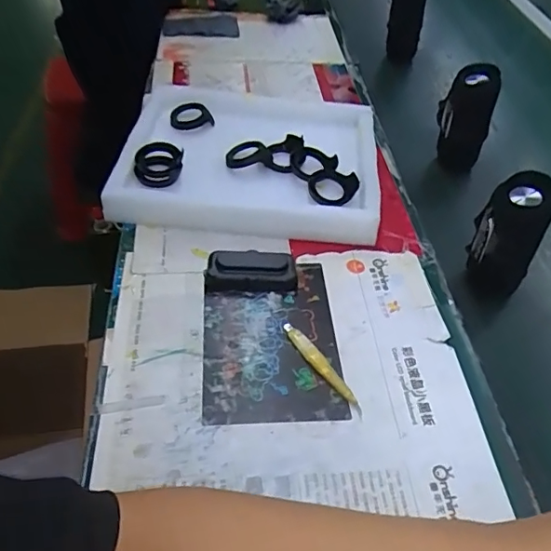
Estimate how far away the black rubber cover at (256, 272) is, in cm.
62.4
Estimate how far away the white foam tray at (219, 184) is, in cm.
75.8
